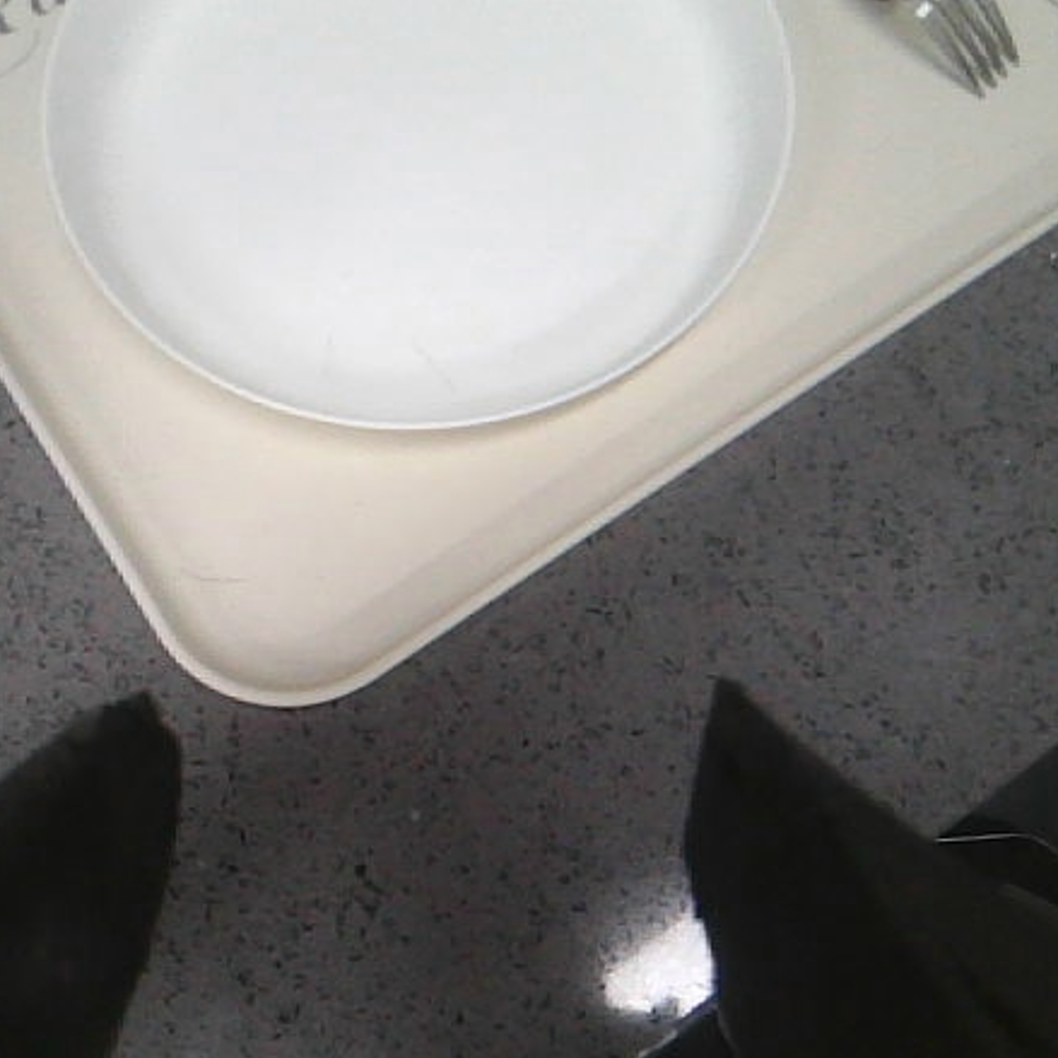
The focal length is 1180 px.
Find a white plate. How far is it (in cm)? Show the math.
Position in the image: (386, 213)
Endpoints: (61, 213), (767, 213)
Size in pixels = 767 - 61 = 706 px
True size ~ 17.4 cm
Depth = focal length * true size / size in pixels = 1180 * 17.4 / 706 = 29.1 cm
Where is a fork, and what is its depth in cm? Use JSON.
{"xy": [974, 46], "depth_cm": 31.4}
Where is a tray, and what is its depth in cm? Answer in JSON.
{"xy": [295, 553], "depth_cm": 27.9}
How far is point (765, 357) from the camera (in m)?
0.292
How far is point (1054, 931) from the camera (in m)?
0.077
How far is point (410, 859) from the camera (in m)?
0.256
